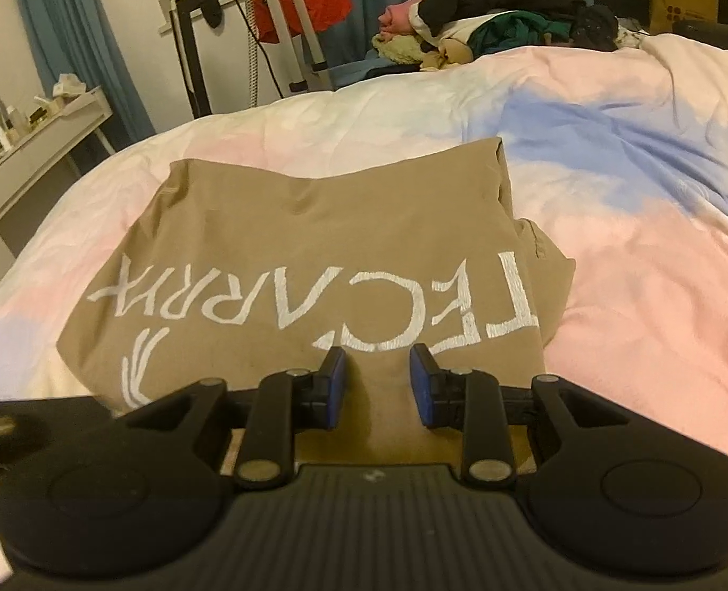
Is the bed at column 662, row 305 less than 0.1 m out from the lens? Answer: nope
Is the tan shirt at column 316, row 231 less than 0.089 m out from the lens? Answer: nope
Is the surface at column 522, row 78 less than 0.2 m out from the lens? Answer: nope
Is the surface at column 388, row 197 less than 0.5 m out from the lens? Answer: yep
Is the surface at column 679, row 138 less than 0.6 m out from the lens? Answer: yep
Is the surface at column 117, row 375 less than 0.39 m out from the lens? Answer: yep
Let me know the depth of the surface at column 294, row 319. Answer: 0.166 m
